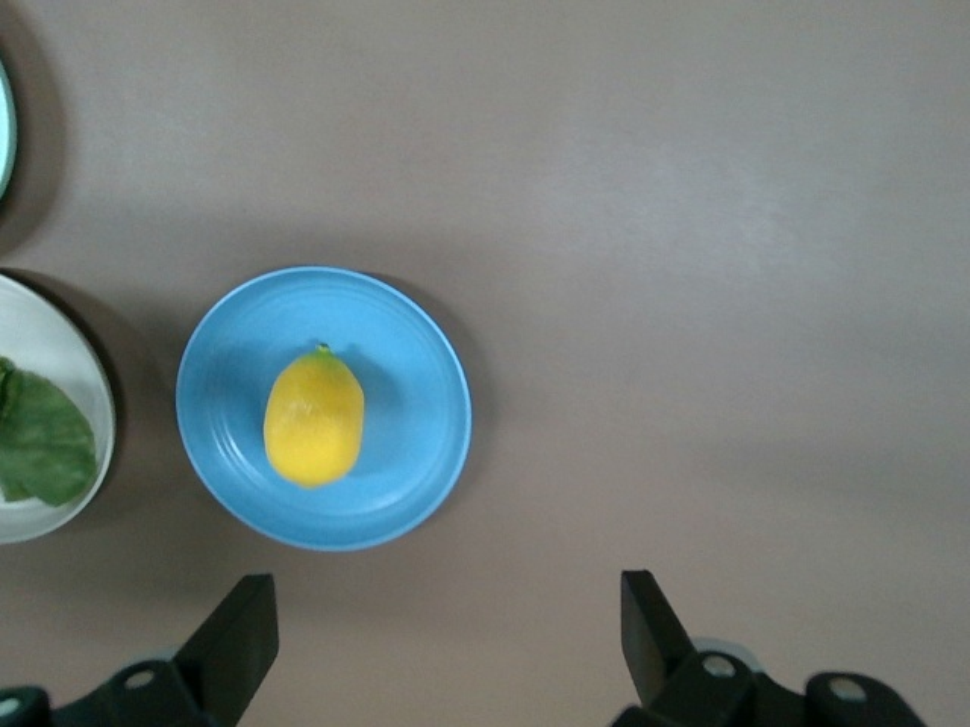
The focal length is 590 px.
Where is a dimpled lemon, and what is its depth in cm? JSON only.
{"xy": [314, 409], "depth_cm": 35.3}
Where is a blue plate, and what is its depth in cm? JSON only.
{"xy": [294, 309], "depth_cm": 39.2}
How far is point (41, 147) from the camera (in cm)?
38.3
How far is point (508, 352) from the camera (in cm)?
40.5
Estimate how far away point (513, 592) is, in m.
0.45
